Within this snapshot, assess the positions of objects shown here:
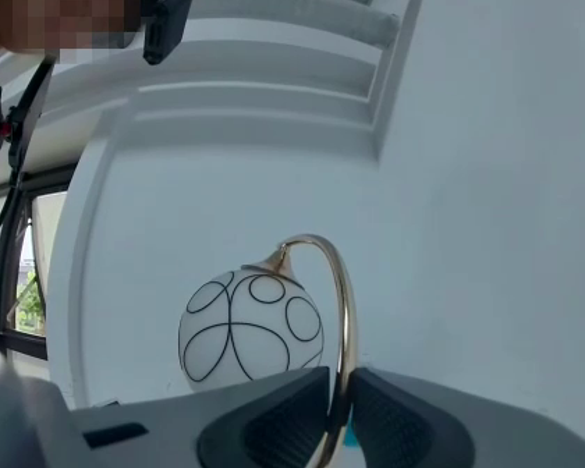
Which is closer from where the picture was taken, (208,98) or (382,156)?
(382,156)

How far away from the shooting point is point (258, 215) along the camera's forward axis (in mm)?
616

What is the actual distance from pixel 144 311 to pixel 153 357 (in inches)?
4.79

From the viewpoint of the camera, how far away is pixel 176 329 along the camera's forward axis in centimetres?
49.0

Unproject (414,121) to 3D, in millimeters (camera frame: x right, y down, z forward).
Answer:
(320, -327, 501)

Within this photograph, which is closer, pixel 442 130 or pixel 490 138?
pixel 490 138

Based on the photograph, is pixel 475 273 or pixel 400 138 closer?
pixel 475 273

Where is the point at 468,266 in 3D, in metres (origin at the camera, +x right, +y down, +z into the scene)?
(0.320, 0.050, 0.298)

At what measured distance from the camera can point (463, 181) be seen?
328 millimetres

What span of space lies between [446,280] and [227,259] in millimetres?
534

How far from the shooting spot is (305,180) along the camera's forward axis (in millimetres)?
669

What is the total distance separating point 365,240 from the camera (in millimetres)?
613

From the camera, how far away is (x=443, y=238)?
374 millimetres

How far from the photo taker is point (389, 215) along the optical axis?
62.2 cm

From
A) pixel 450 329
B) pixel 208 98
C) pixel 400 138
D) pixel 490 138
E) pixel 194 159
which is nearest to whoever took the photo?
pixel 490 138

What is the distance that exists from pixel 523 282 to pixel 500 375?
0.161m

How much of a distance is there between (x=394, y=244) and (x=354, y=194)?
0.697 ft

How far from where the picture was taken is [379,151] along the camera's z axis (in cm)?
71.0

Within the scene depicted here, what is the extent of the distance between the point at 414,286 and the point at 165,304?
2.125 ft

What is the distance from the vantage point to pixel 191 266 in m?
0.549

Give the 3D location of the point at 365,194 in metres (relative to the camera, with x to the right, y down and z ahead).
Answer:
(0.238, -0.137, 0.672)

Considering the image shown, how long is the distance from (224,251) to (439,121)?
62.7cm

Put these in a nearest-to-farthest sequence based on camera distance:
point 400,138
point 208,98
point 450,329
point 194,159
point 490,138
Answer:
point 490,138 < point 450,329 < point 400,138 < point 194,159 < point 208,98
